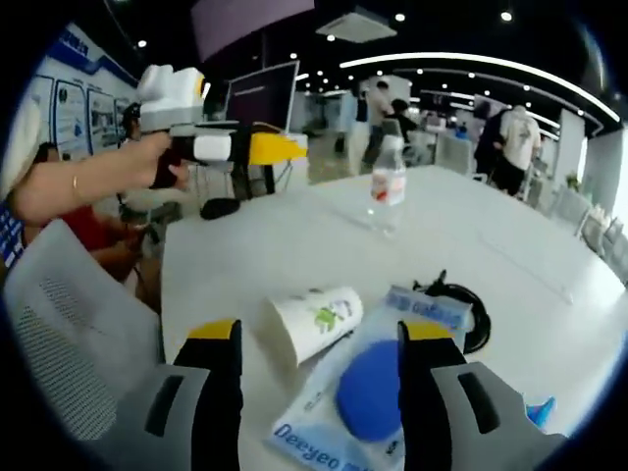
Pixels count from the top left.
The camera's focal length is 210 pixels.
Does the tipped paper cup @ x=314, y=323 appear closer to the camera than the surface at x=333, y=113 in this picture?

Yes.

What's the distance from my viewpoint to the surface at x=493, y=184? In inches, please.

About 69.9 inches.

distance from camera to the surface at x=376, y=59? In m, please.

About 3.425 meters.

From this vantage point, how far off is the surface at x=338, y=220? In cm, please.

About 41.6 centimeters.

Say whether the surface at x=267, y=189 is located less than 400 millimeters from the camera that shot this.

No.

